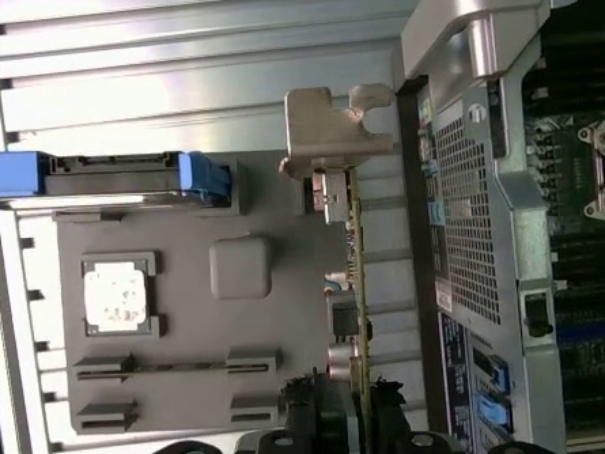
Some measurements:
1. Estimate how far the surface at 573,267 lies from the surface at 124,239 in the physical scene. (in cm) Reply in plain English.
Somewhere around 33.2 centimeters.
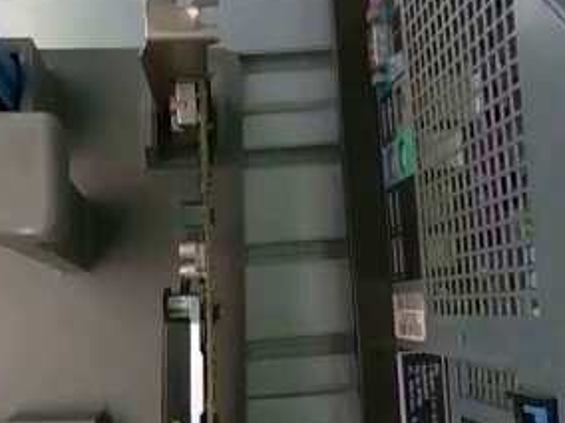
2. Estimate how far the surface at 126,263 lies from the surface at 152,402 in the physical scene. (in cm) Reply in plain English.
Somewhere around 5.8 centimeters.
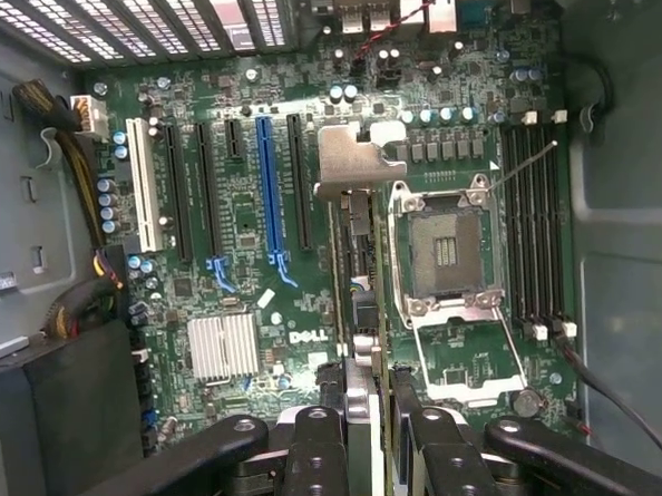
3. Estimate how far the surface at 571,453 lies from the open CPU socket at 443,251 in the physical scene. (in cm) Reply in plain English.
Somewhere around 21.9 centimeters.
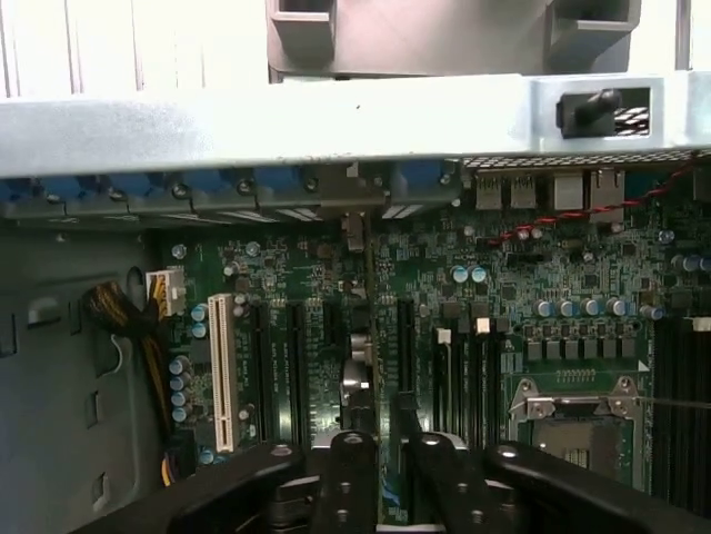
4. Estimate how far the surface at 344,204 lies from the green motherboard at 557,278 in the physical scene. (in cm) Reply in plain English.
Somewhere around 15.9 centimeters.
